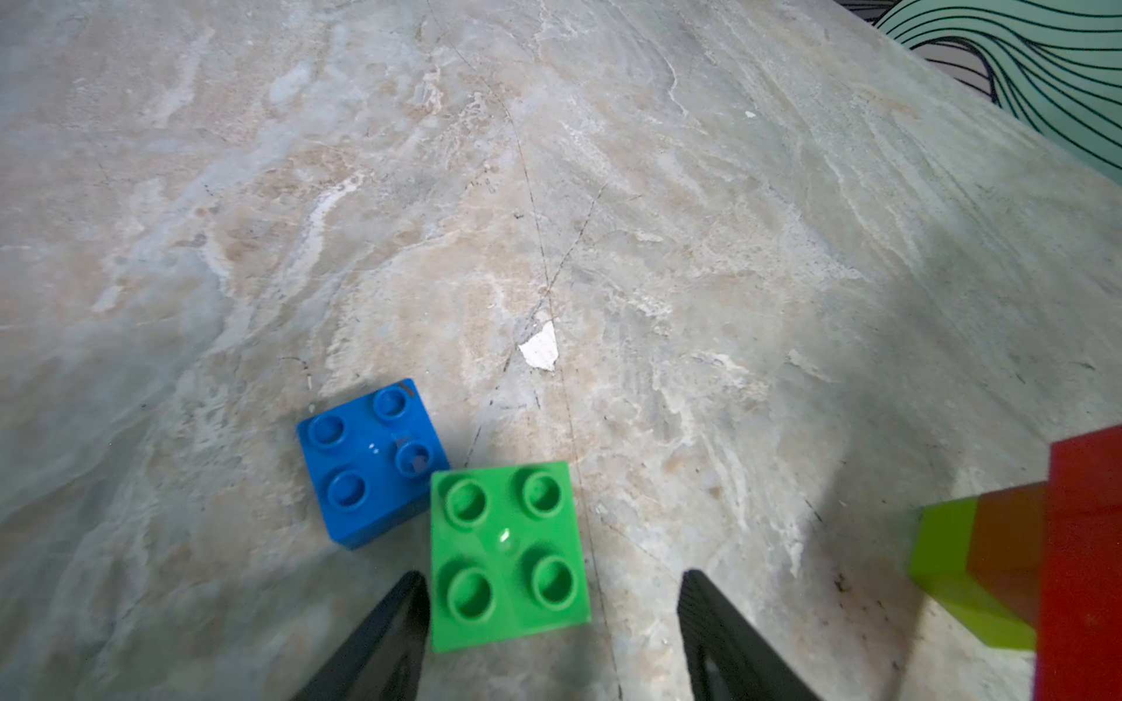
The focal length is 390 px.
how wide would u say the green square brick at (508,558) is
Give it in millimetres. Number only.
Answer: 32
